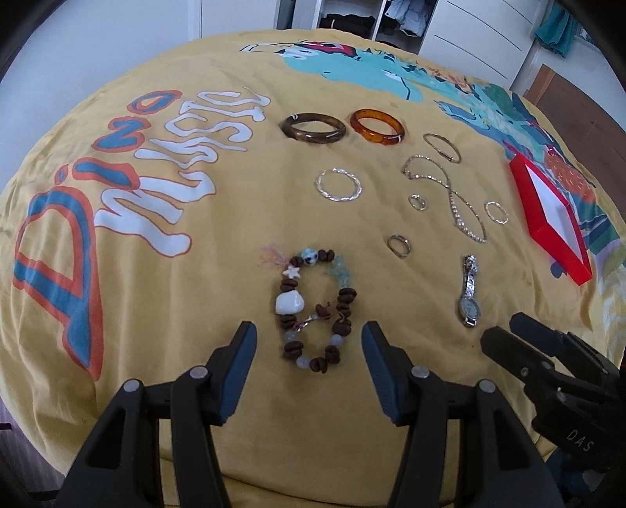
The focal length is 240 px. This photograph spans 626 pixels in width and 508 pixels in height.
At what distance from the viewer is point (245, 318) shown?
0.13 m

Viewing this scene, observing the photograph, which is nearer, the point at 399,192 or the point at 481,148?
the point at 399,192

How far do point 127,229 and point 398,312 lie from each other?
0.661ft

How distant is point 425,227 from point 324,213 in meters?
0.10

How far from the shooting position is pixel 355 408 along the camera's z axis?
4.56 inches

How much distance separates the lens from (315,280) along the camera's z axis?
0.500 ft

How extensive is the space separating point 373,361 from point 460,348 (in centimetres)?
10.0

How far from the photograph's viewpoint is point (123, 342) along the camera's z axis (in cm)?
10.6

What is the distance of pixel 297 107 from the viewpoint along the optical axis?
273 mm

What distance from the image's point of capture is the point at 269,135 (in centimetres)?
22.7

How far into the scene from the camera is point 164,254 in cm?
13.9

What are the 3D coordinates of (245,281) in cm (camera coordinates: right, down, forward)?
(-3.9, 1.1, 14.3)

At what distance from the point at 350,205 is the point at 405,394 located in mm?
156

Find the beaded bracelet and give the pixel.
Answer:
[313, 308]

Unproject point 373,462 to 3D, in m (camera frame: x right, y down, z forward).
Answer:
(0.036, 0.113, 0.099)

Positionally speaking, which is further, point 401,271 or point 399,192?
point 399,192

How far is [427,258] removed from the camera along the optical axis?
18.1 centimetres

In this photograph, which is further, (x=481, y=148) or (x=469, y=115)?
(x=469, y=115)
